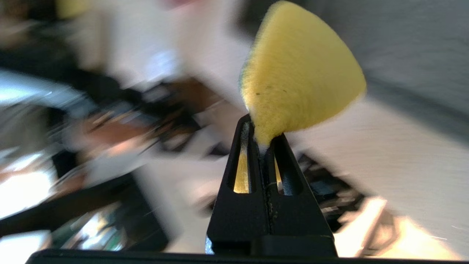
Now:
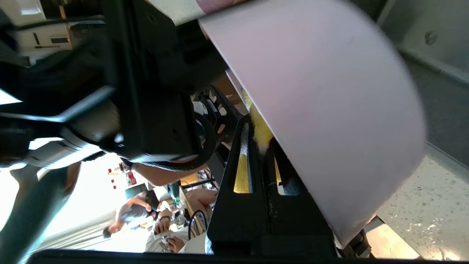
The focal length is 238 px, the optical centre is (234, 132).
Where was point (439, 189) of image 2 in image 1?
[351, 104]
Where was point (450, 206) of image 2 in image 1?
[359, 114]
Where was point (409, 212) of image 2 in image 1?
[334, 131]
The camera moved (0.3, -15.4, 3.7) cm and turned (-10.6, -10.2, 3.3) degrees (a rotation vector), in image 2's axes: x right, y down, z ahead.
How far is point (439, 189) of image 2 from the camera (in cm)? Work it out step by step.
In image 1: (351, 104)
Lens distortion: small
With the camera's turn undone = (351, 104) rotated by (10.6, 10.2, -3.3) degrees = (413, 42)
Parallax in y = 42 - 189 = -147 px
Pixels from centre = 42 - 132 = -90 px
Depth = (focal length * move down - pixels from centre * move ahead) / parallax = (238 * (-15.4) - (-90) * 3.7) / (-147) = (-3665.2 - (-333)) / (-147) = -3332.2 / (-147) = 22.7 cm
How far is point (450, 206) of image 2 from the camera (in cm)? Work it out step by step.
In image 1: (359, 114)
Lens distortion: small
With the camera's turn undone = (359, 114) rotated by (10.6, 10.2, -3.3) degrees = (423, 53)
Parallax in y = 53 - 206 = -153 px
Pixels from centre = 53 - 132 = -79 px
Depth = (focal length * move down - pixels from centre * move ahead) / parallax = (238 * (-15.4) - (-79) * 3.7) / (-153) = (-3665.2 - (-292.3)) / (-153) = -3372.9 / (-153) = 22.0 cm
